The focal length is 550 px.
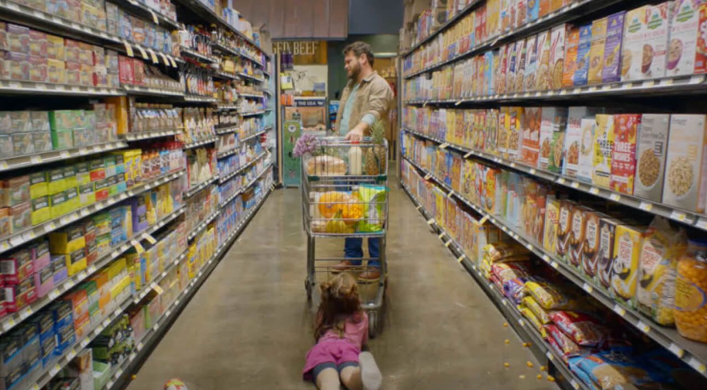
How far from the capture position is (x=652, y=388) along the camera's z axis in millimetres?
2600

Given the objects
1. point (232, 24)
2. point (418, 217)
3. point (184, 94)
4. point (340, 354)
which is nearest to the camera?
point (340, 354)

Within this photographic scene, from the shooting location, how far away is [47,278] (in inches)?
98.4

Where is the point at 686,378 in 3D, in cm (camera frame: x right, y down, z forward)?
(155, 86, 266)

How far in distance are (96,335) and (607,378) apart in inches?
104

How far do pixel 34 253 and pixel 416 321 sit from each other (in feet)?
8.95

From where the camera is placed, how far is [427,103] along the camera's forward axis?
27.6 ft

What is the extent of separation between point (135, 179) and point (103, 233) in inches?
20.9

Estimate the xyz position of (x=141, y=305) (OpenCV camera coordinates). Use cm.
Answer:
(-142, 74, 363)

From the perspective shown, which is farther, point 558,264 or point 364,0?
point 364,0

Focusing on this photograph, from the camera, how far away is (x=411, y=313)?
14.4 ft

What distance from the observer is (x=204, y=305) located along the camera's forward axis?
14.8 feet

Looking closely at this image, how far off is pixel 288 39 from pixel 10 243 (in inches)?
494

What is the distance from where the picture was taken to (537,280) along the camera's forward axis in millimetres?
3961

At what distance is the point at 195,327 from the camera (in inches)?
160

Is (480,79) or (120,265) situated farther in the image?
(480,79)

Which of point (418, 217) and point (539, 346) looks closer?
point (539, 346)

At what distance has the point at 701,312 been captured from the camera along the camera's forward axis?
2190 millimetres

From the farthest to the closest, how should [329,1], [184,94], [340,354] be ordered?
[329,1] → [184,94] → [340,354]

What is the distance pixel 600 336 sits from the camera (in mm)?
3183

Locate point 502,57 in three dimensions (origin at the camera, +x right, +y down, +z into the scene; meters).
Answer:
(1.19, -1.11, 4.52)

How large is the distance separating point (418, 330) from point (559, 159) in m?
1.58

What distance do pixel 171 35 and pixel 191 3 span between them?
0.68 meters
